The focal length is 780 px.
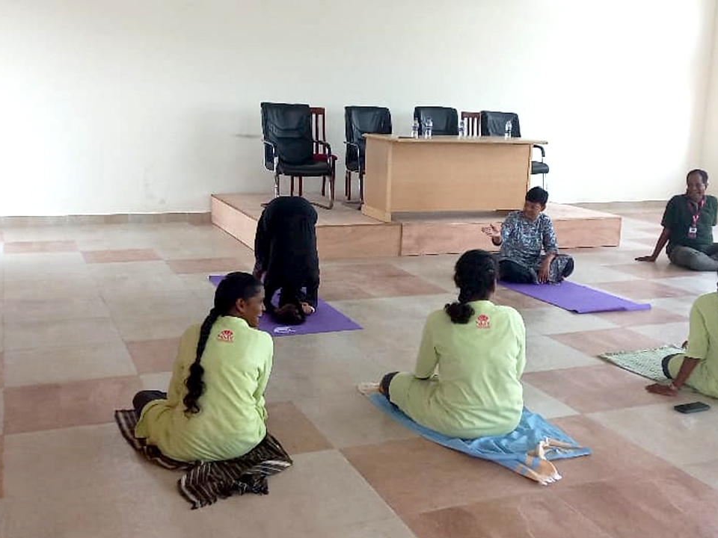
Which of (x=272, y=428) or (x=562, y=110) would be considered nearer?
(x=272, y=428)

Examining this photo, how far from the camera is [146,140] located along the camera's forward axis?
8.52 meters

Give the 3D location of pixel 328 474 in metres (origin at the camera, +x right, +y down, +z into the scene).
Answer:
(-0.11, 0.77, 2.94)

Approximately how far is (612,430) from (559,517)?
894 mm

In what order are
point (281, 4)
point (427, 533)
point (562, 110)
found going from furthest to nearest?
point (562, 110), point (281, 4), point (427, 533)

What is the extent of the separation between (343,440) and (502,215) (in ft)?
17.6

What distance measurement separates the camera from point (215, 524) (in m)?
2.56

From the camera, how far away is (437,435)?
327 centimetres

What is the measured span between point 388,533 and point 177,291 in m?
3.51

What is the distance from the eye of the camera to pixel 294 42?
891 centimetres

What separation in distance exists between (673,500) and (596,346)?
1.92 meters

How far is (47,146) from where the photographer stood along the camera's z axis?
8139 millimetres

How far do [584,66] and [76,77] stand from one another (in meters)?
6.49

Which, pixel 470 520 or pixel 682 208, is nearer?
pixel 470 520

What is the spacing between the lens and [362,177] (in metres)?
8.36

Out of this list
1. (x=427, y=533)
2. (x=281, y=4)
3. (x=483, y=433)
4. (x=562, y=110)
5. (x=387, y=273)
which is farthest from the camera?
(x=562, y=110)

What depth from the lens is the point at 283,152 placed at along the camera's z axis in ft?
26.9

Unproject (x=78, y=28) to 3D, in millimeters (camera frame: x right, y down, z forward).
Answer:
(-2909, -2498, 8021)

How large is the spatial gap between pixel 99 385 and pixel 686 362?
112 inches

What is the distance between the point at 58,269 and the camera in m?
6.26

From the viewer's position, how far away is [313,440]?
3233 mm

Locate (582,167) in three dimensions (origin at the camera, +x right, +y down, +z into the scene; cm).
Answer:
(308, -140, 1083)

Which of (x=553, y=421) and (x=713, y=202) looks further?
(x=713, y=202)
